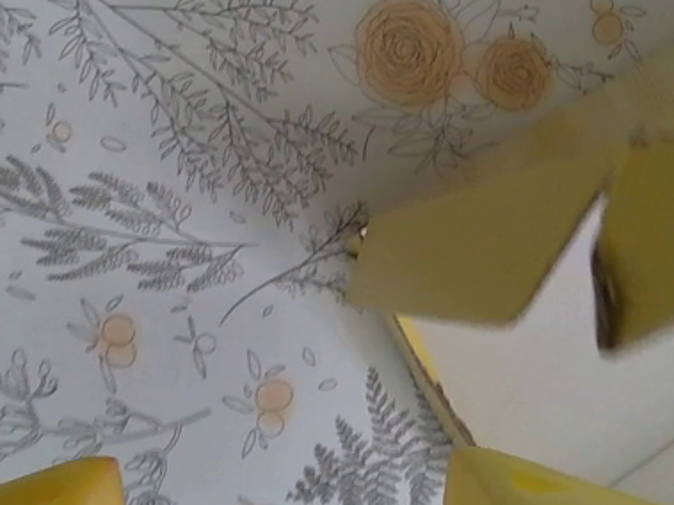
Camera-to-pixel column 479, row 153 range?
256 millimetres
Camera-to-pixel column 180, row 240 range?
228 millimetres
Camera-to-pixel column 422, row 109 range?
249 millimetres
Camera-to-pixel column 207, row 333 range?
233 millimetres
Camera-to-pixel column 249, row 274 range?
236 millimetres
Camera-to-pixel column 139, row 365 range?
228 millimetres
I'd like the distance from the camera to pixel column 84, row 383.
223 millimetres
For the log: distance between pixel column 84, row 383 and pixel column 422, row 109?
150 millimetres
